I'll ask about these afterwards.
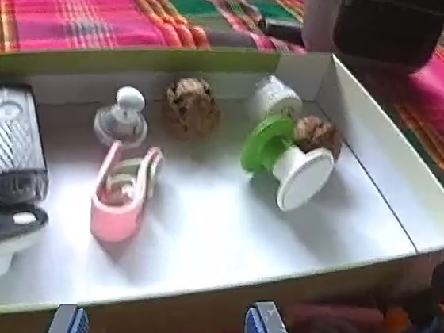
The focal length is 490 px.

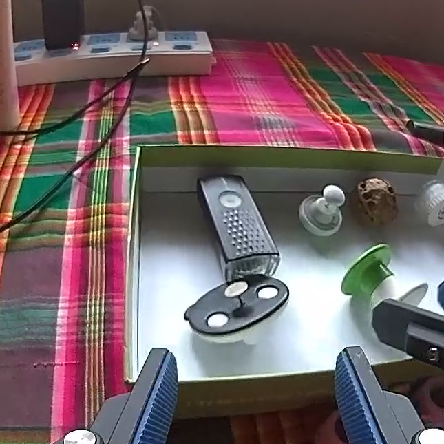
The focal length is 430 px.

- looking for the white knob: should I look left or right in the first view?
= left
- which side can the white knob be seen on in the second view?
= right
